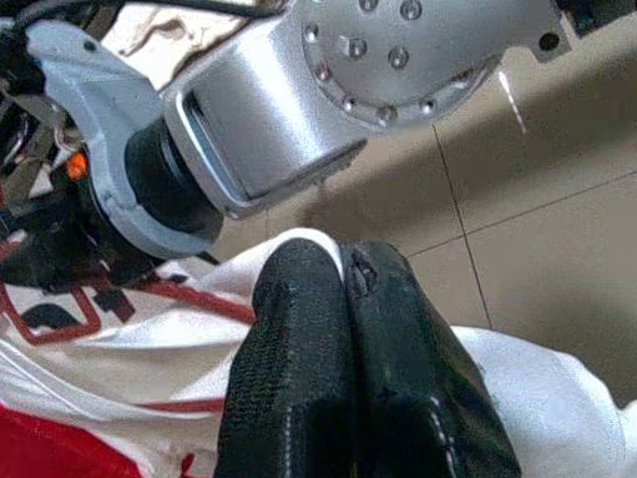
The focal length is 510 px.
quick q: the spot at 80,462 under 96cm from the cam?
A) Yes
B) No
A)
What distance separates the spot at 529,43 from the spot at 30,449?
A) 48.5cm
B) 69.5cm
A)
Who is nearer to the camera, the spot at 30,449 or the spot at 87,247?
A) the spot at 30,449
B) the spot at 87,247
B)
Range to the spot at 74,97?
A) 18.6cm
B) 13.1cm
A)
